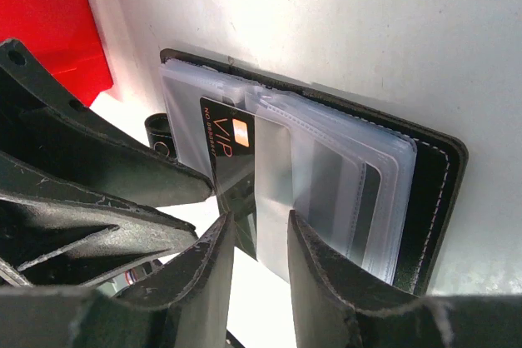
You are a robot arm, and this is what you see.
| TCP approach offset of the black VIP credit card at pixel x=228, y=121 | 36 mm |
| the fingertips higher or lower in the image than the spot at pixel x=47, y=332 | higher |
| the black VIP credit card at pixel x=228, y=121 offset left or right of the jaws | 14 mm to the left |
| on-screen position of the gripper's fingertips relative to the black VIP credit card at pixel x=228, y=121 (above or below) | below |
